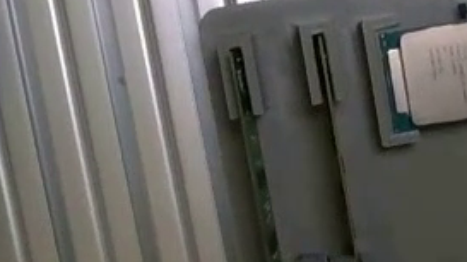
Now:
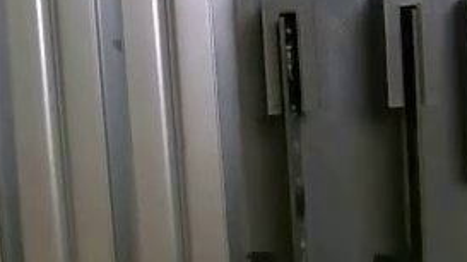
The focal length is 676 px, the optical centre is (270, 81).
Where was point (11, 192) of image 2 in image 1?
[57, 196]
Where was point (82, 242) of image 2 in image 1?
[112, 225]
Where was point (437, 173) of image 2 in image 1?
[358, 147]
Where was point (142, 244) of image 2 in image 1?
[155, 221]
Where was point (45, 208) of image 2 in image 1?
[82, 204]
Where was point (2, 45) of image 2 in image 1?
[38, 91]
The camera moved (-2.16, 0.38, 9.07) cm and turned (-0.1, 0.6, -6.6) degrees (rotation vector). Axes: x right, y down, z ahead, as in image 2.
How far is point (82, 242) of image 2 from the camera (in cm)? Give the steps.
Same point in image 1: (112, 225)
Lens distortion: small
With the camera's turn undone = (112, 225) rotated by (0.1, -0.6, 6.6) degrees = (89, 205)
Parallax in y = 205 - 242 = -37 px
Pixels from centre = 205 - 81 = 124 px
Depth = (focal length * move down - pixels from centre * move ahead) / parallax = (676 * 0.38 - 124 * 9.07) / (-37) = (256.88 - 1124.68) / (-37) = -867.8 / (-37) = 23.5 cm
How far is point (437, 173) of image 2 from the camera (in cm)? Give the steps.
Same point in image 1: (358, 147)
Lens distortion: small
With the camera's turn undone = (358, 147) rotated by (0.1, -0.6, 6.6) degrees = (343, 155)
Parallax in x = 343 - 437 = -94 px
Pixels from centre = 343 - 270 = 73 px
Depth = (focal length * move right - pixels from centre * move ahead) / parallax = (676 * (-2.16) - 73 * 9.07) / (-94) = (-1460.16 - 662.11) / (-94) = -2122.27 / (-94) = 22.6 cm
